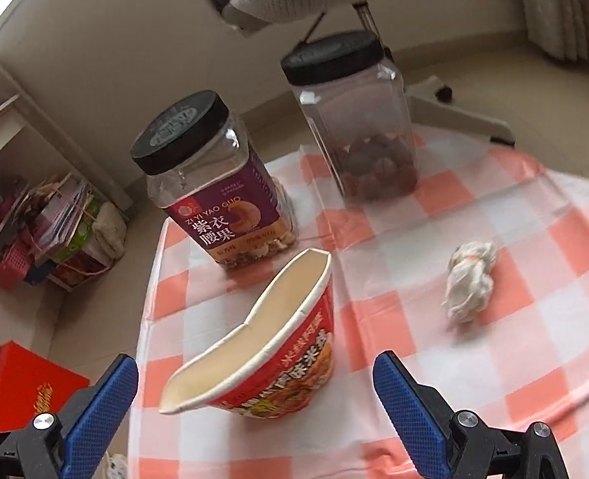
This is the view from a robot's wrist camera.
(1) Could you estimate how far the surface at (254, 363) is from the camera?
Solution: 15.1 cm
(2) Looking at this photo, what's the depth of the surface at (157, 433)?
Solution: 23.4 cm
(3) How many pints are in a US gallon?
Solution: There are eight pints in a US gallon.
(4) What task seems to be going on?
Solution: The gripper seems to be about to pick up trash from a table.
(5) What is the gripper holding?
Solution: Nothing, it looks empty.
(6) In this picture, how far from the camera is the crushed noodle cup seen at (262, 347)?
Solution: 15.7 cm
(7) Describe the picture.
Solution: A gripper with blue pads faces a checked tablecloth holding a squashed red paper cup, a crumpled white wad and two clear jars with black lids.
(8) Identify whichever of the surface at (351, 138) and the surface at (422, 327) lies farther from the camera.
Solution: the surface at (351, 138)
